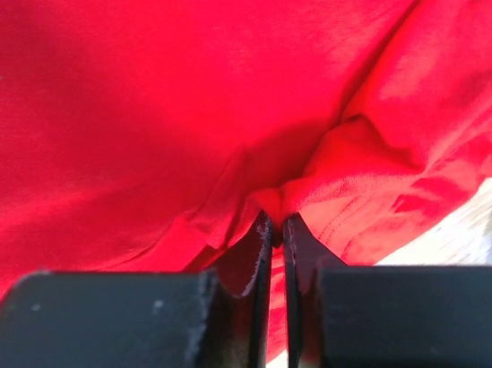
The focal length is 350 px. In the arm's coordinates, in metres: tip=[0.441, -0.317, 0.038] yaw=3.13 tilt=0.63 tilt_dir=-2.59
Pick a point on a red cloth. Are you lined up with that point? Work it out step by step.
Red cloth: pixel (185, 93)
Spot straight below the gripper: (265, 197)
Error right in the picture ≈ -0.030 m
Error up in the picture ≈ 0.054 m
Picture right, in the arm's axes = (cos(yaw), sin(yaw)) = (cos(3.13), sin(3.13)) = (-1.000, 0.012)
Picture up, in the arm's axes = (-sin(yaw), cos(yaw)) = (-0.012, -1.000)
Move = error right * picture right + error up * picture up = -0.030 * (-1.000, 0.012) + 0.054 * (-0.012, -1.000) = (0.029, -0.054) m
Target = tip + move = (0.441, -0.317) + (0.029, -0.054) = (0.470, -0.371) m
Length of the move = sqrt(0.029^2 + (-0.054)^2) = 0.061 m
Lined up (within 0.02 m)? 0.061 >= 0.02, so no
